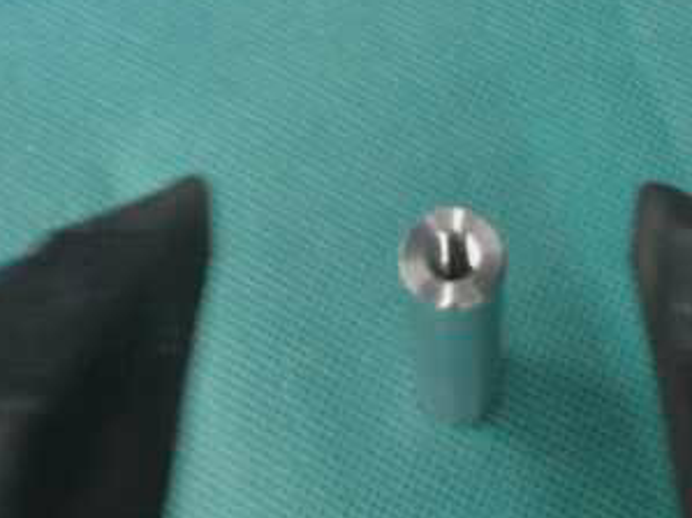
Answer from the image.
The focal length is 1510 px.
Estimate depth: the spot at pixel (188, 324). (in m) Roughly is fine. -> 0.15 m
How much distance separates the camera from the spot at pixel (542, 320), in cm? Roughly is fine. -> 21 cm
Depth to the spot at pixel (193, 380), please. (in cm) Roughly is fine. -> 21 cm
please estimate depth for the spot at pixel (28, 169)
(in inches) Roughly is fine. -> 9 in
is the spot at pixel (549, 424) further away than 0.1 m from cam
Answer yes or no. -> Yes
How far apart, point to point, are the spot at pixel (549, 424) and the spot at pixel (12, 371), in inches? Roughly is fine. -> 4 in
